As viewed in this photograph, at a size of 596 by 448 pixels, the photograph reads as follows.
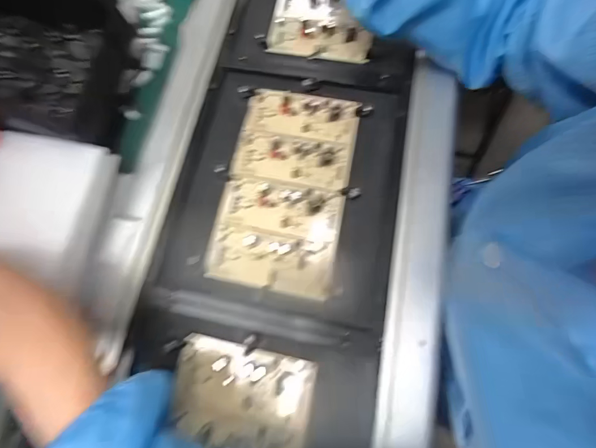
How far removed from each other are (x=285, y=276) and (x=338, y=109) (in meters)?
0.20

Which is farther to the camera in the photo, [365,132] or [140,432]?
[365,132]

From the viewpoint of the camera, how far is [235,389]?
1.087 feet

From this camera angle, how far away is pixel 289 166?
381mm

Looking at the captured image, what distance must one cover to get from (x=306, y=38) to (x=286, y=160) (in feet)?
0.55

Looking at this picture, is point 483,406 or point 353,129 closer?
point 483,406

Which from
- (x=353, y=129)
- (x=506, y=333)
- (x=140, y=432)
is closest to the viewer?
(x=140, y=432)

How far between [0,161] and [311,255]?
303 mm

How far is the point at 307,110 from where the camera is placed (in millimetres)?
390

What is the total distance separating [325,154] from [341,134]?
0.03 meters

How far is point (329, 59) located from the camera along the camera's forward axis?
1.345 ft

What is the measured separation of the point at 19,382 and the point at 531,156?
396mm

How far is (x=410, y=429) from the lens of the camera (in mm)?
305

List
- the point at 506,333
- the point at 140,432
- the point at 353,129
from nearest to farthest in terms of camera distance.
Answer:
the point at 140,432
the point at 506,333
the point at 353,129

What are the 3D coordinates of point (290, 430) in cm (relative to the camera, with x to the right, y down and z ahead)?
(-0.7, 18.5, 32.6)

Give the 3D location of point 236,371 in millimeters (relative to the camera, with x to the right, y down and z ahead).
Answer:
(-59, 137, 333)

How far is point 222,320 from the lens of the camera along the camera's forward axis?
1.108 feet

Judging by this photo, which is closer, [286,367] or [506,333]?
[506,333]

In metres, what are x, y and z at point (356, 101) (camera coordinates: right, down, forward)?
(0.069, -0.146, 0.394)

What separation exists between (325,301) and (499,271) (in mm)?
154

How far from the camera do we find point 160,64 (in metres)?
0.40

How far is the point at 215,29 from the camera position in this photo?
411mm

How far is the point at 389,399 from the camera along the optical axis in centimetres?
31.7
